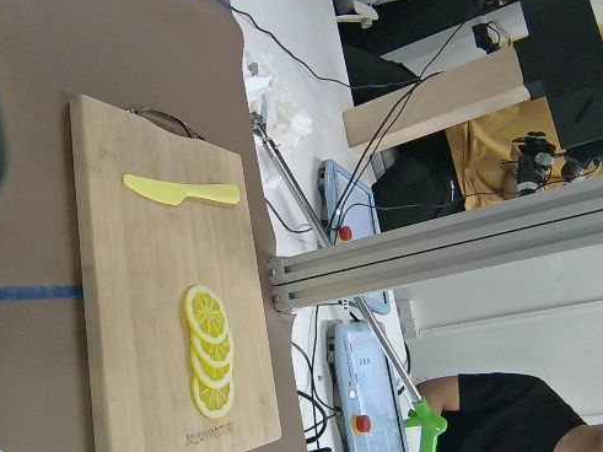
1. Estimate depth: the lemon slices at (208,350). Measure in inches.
roughly 21.0 inches
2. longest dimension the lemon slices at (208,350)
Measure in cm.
roughly 12.4 centimetres
